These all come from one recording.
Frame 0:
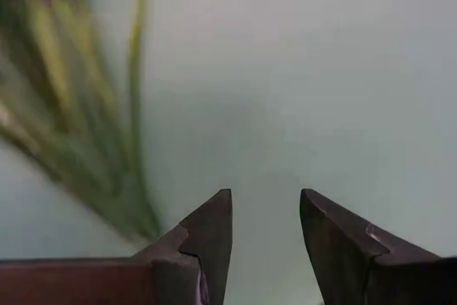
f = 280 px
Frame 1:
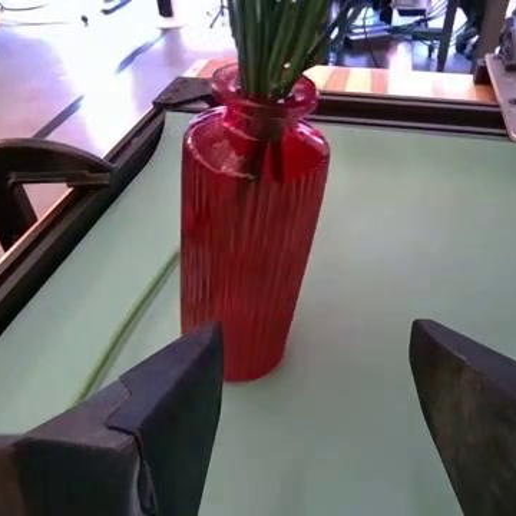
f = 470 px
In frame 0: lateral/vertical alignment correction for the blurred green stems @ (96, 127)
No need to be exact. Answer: Left 81 millimeters; up 23 millimeters
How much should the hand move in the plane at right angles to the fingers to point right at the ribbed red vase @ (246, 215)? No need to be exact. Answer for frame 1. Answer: Left 19 millimeters; up 17 millimeters
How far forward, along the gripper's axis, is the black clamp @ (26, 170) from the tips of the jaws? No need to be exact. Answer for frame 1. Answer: 214 millimeters
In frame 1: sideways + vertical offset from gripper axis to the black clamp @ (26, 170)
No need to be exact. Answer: Left 177 millimeters; up 7 millimeters
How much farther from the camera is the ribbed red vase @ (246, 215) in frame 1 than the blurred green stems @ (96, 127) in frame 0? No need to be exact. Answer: 23 millimeters
